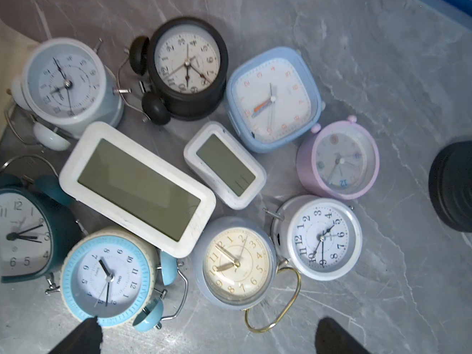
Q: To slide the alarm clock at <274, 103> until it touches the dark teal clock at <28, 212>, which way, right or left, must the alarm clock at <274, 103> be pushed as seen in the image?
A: left
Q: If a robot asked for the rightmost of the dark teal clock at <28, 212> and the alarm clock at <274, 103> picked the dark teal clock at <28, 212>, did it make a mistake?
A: yes
